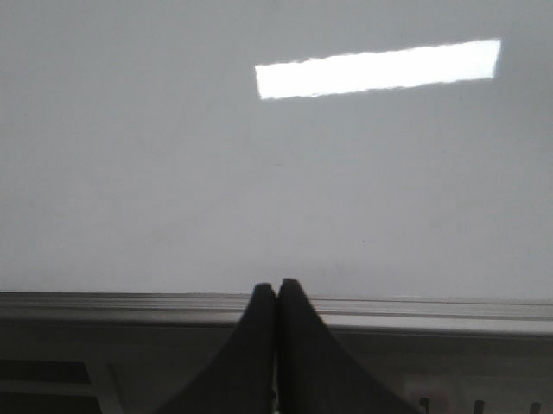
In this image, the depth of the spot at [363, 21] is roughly 29 cm.
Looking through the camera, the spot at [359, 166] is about 27 cm away.
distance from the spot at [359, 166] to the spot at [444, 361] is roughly 13 cm
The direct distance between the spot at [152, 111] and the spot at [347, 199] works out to 15 cm.
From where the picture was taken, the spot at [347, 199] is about 27 cm away.
